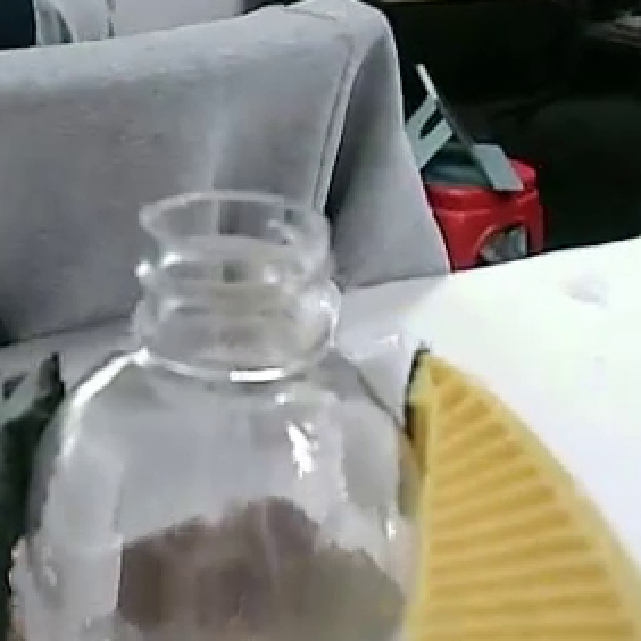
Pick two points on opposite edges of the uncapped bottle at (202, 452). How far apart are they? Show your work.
Physical size ≈ 3.8 cm
Edge pixels: (42, 452), (405, 452)
Size in the image = 405 − 42 = 363 px
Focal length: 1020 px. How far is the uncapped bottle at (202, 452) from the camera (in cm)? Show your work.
Depth = focal length × physical size ÷ size in the image = 1020 × 3.8 ÷ 363 = 10.7 cm
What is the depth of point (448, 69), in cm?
173.4
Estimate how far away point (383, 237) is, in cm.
54.7
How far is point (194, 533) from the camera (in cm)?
10.0
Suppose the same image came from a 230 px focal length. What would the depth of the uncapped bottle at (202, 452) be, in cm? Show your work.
Depth = focal length × physical size ÷ size in the image = 230 × 3.8 ÷ 363 = 2.4 cm
